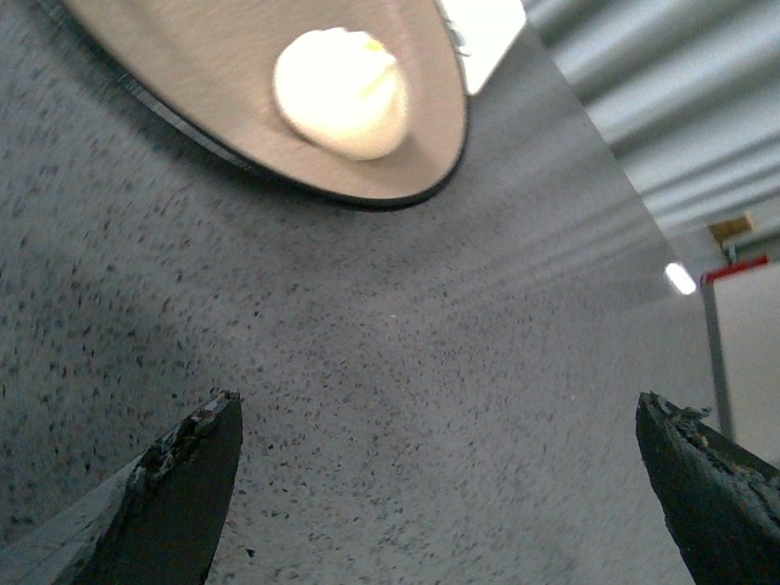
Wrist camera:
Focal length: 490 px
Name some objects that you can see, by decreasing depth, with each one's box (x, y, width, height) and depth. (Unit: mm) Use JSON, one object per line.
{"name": "brown tray", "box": [62, 0, 406, 206], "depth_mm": 194}
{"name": "cream round bun", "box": [273, 28, 137, 132], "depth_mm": 179}

